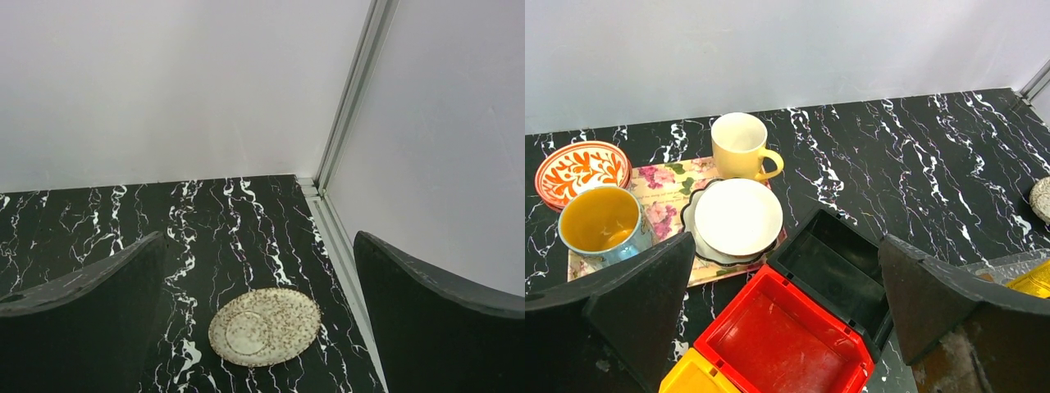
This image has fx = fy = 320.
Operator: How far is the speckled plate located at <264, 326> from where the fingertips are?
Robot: approx. 37.6 centimetres
